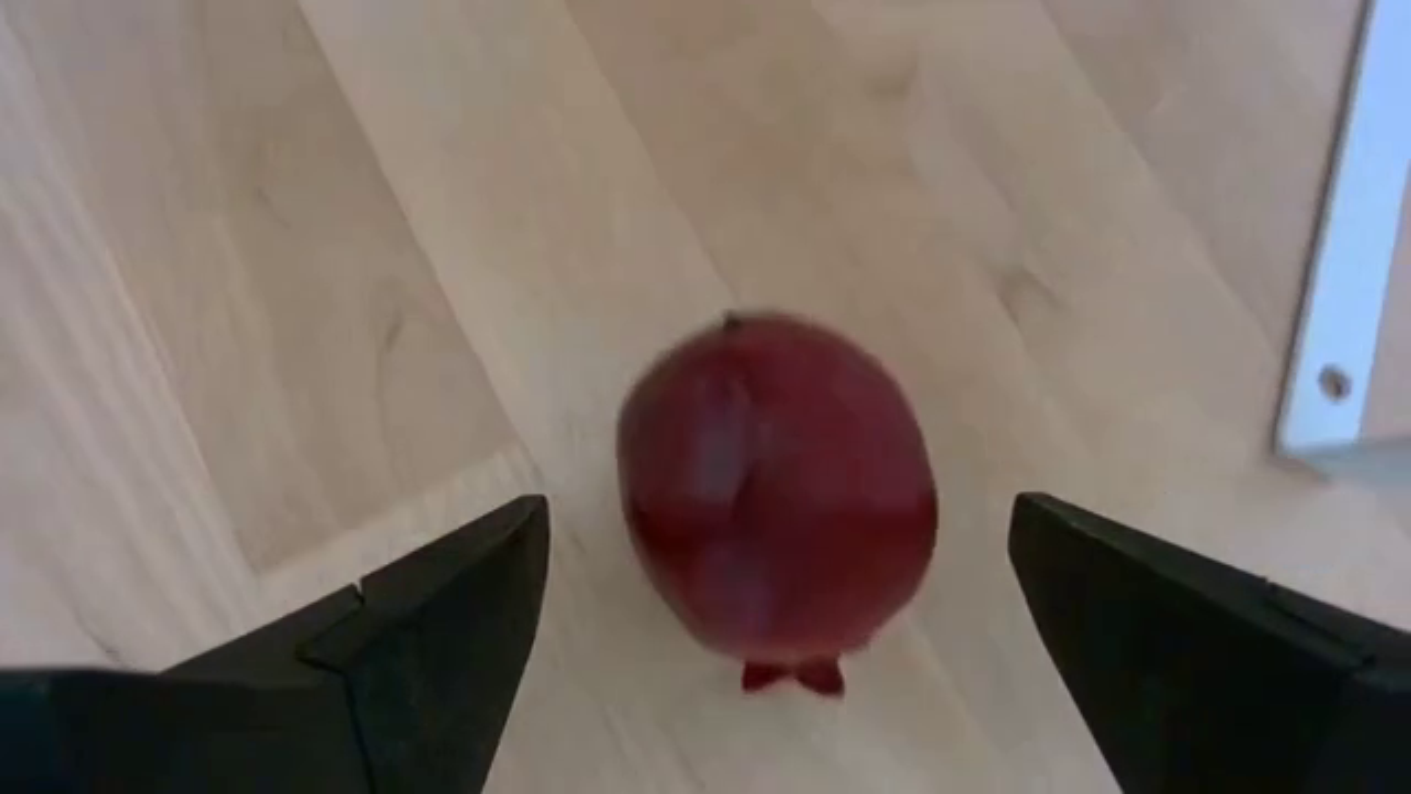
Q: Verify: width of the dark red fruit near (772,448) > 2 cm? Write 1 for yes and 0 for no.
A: 1
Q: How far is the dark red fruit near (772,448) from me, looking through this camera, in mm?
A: Around 84 mm
